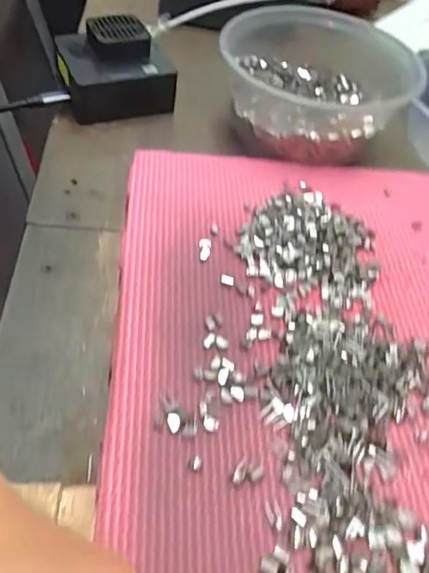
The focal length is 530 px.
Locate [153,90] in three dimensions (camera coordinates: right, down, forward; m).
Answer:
(-0.045, -0.143, 0.390)

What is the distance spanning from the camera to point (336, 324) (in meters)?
0.278

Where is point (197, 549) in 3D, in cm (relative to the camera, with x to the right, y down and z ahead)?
(-0.7, 10.1, 20.3)

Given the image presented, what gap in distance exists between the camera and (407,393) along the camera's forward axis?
0.258 metres

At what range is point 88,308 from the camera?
284 mm

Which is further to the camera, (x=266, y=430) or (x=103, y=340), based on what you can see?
(x=103, y=340)

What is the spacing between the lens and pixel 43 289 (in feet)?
0.938

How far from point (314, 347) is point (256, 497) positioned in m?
0.079

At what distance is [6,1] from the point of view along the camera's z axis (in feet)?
2.443

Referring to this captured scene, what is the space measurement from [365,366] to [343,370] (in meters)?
0.011

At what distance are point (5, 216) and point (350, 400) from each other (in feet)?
2.041

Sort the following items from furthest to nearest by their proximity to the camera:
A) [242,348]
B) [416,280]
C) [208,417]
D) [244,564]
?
1. [416,280]
2. [242,348]
3. [208,417]
4. [244,564]

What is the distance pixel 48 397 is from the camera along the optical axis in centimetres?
24.5

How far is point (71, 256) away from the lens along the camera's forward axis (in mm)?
307

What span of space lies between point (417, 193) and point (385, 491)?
0.210 m

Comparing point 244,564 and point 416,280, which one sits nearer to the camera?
point 244,564

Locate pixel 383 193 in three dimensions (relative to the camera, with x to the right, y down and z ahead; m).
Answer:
(0.110, -0.060, 0.359)

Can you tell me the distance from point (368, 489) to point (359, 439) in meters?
0.022

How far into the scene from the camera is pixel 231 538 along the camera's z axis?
0.678ft

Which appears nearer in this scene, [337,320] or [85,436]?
[85,436]

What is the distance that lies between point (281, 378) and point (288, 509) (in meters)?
0.059

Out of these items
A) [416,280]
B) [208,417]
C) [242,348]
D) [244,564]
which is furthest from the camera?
[416,280]

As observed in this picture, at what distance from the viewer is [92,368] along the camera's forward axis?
0.851 ft
